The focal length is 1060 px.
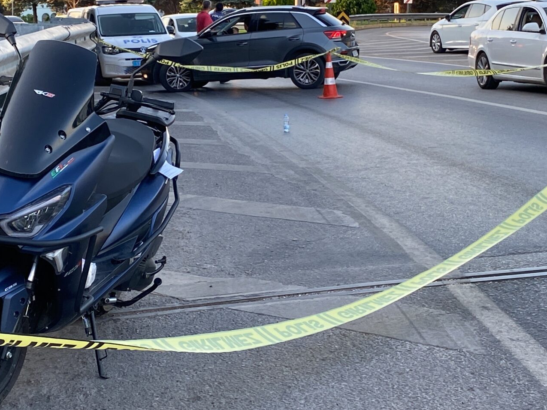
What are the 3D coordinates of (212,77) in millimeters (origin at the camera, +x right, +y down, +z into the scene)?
(-1182, -2468, 20478)

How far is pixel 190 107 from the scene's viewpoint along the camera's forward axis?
16.9 metres

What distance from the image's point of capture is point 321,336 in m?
5.22

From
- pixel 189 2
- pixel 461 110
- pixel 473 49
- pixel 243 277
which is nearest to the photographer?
pixel 243 277

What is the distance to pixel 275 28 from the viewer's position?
20.0 m

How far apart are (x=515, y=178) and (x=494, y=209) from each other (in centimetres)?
144

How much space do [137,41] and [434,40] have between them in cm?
1333

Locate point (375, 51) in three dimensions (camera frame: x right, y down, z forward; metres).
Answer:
(3.16, -4.77, 33.12)

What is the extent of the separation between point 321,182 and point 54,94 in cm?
541

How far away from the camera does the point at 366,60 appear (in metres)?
27.3

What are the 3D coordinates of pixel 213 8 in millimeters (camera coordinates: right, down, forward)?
(-1857, -6067, 32618)

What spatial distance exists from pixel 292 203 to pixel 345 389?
4176mm

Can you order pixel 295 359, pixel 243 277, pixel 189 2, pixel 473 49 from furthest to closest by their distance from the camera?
pixel 189 2 → pixel 473 49 → pixel 243 277 → pixel 295 359

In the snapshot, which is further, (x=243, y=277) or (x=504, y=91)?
(x=504, y=91)

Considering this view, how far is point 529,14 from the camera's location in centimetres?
1804

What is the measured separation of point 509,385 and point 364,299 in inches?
44.2

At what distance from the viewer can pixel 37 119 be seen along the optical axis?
4.23 metres

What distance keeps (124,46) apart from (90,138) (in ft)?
54.9

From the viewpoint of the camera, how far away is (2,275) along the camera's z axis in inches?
158

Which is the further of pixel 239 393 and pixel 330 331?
pixel 330 331

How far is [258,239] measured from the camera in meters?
7.32

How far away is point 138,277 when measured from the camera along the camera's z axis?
5135 millimetres

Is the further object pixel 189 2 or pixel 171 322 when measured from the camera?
pixel 189 2
